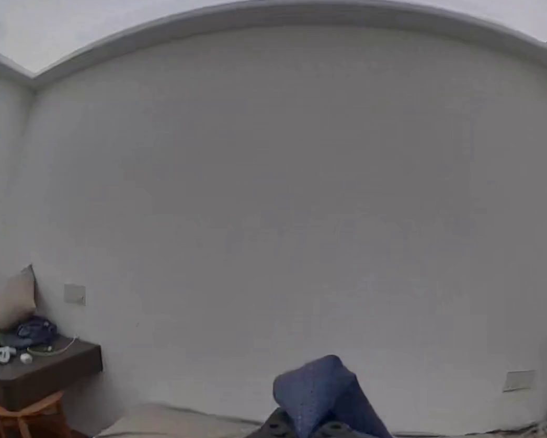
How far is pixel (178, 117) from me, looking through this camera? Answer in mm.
1342 millimetres

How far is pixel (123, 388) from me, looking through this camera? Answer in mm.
1212 millimetres

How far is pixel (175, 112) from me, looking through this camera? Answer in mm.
1350 millimetres

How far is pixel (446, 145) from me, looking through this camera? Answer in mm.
1084 millimetres

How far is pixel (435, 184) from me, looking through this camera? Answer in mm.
1070 millimetres

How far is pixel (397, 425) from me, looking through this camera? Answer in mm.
943 millimetres

